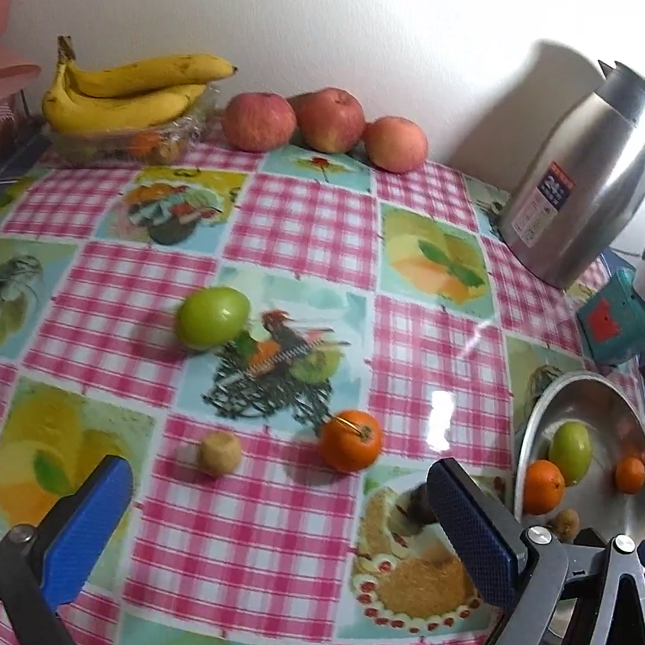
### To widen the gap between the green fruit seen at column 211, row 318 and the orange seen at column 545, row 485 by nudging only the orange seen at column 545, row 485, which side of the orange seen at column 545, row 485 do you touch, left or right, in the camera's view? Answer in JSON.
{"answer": "left"}

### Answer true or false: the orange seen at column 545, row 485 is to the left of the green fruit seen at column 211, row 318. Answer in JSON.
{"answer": "false"}

